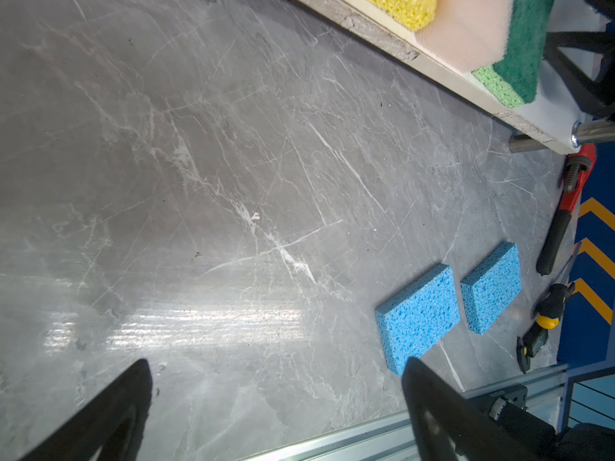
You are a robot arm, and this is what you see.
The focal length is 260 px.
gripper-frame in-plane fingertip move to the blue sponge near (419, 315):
0.159 m to the right, 0.128 m down.
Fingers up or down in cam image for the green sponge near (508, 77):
Up.
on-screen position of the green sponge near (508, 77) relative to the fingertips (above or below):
Above.
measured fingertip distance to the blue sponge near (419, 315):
0.257 m.
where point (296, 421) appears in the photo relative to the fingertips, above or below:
Below.
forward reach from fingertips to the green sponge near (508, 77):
0.177 m.
